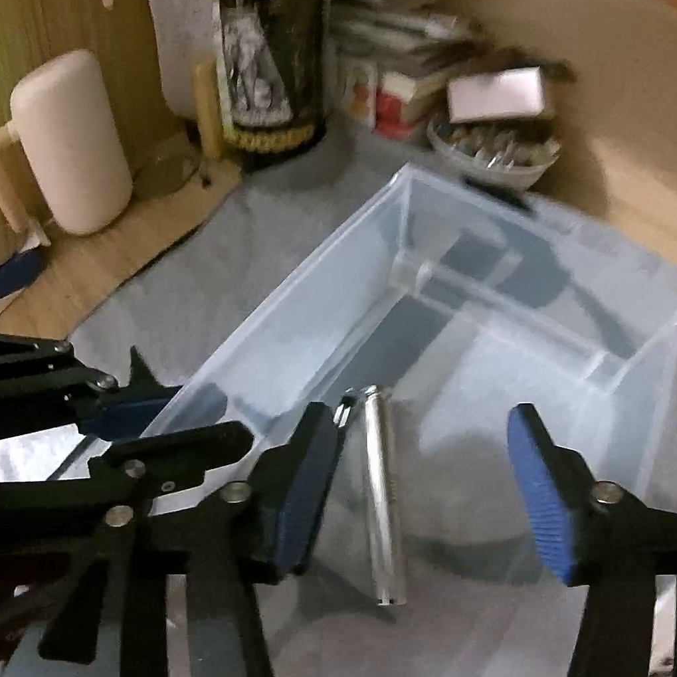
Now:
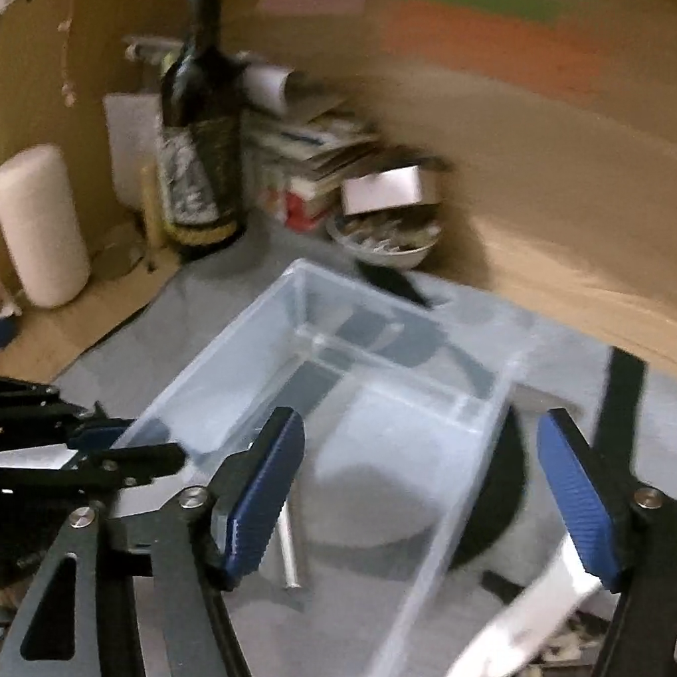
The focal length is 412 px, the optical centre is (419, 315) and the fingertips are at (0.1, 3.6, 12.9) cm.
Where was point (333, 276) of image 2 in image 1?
[450, 187]
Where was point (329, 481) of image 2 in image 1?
[435, 454]
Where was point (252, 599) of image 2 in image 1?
[334, 610]
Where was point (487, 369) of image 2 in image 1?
[619, 318]
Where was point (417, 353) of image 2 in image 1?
[541, 291]
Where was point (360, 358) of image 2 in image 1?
[474, 294]
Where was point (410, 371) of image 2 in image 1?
[534, 313]
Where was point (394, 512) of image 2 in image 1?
[516, 497]
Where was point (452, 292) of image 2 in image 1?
[573, 223]
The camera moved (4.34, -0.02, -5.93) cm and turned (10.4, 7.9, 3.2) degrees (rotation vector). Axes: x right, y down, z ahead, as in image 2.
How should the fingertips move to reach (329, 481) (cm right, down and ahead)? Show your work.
In image 1: (435, 454)
Lens distortion: too large to triangulate
Depth by eye ≈ 23.6 cm
Right of the camera ≈ -5.6 cm
Down from the camera ≈ 10.2 cm
From the fingertips = (right, down, depth) − fingertips = (-5.6, 10.2, 23.6) − (0.1, 3.6, 12.9) = (-5.7, 6.6, 10.7) cm
Would the fingertips close on that exact spot? no
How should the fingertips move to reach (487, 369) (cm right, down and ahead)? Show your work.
In image 1: (619, 318)
Lens distortion: too large to triangulate
Depth by eye ≈ 31.3 cm
Right of the camera = (x − centre x) × depth / focal length = (487 − 419) × 31.3 / 412 = 5.2 cm
Down from the camera = (y − centre y) × depth / focal length = (369 − 315) × 31.3 / 412 = 4.1 cm
From the fingertips = (right, down, depth) − fingertips = (5.2, 4.1, 31.3) − (0.1, 3.6, 12.9) = (5.1, 0.5, 18.4) cm
Would the fingertips close on that exact spot? no
